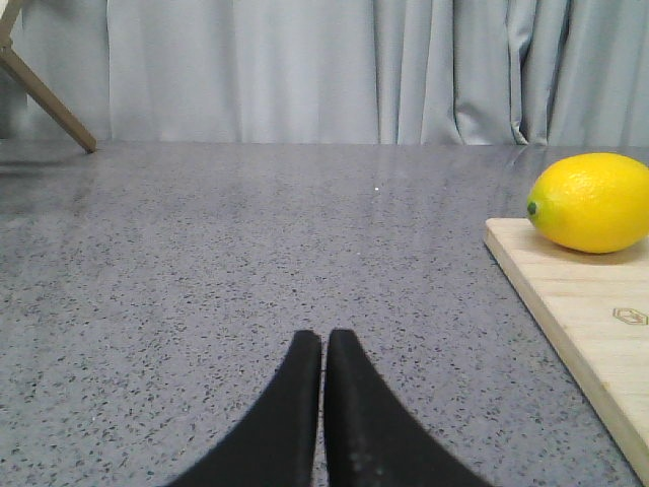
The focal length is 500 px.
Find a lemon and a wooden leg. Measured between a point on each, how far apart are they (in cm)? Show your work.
Lemon: at (593, 203), depth ≈ 30.0 cm
Wooden leg: at (46, 99), depth ≈ 53.8 cm
Difference in the image plane ≈ 47.2 cm
Depth difference = 53.8 - 30.0 = 23.8 cm
Distance = √(difference in the image plane² + depth difference²) = √(47.2² + 23.8²) = 52.9 cm
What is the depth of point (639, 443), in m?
0.19
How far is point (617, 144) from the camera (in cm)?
72.2
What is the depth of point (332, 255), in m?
0.37
